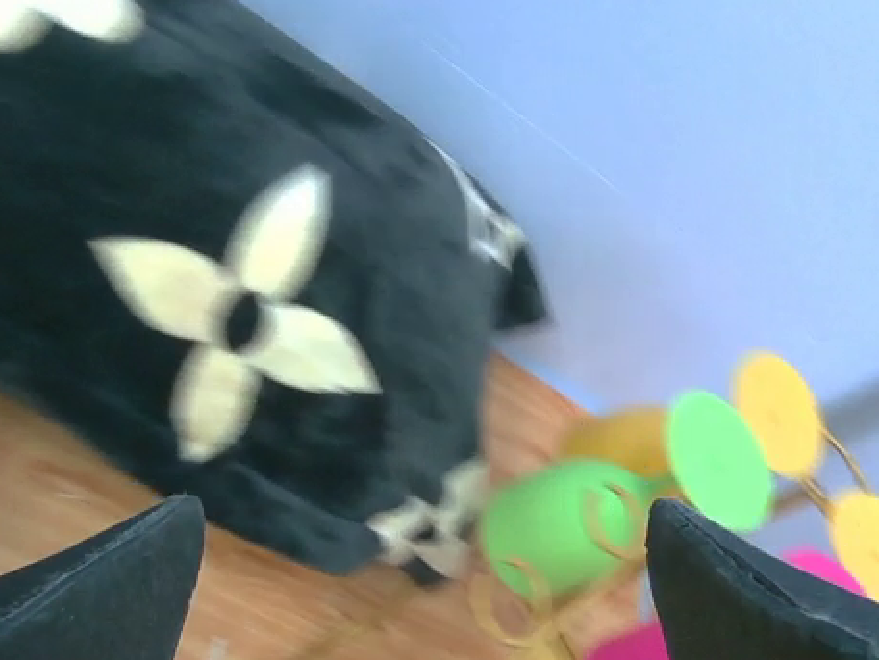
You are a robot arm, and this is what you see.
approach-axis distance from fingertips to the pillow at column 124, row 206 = 266 mm
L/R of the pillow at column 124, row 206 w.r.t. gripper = Left
